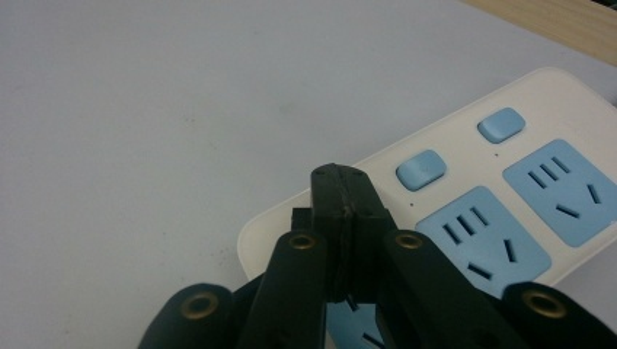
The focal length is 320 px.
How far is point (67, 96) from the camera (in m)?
0.18
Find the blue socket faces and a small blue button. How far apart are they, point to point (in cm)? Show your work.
Blue socket faces: at (485, 242), depth ≈ 10.6 cm
Small blue button: at (421, 170), depth ≈ 11.7 cm
Gap across the image ≈ 3.0 cm
Depth gap = 11.7 - 10.6 = 1.1 cm
Straight-line distance = √(gap across the image² + depth gap²) = √(3.0² + 1.1²) = 3.2 cm
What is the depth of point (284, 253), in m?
0.07
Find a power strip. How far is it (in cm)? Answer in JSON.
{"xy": [511, 146], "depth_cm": 12.4}
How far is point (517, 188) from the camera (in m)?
0.12
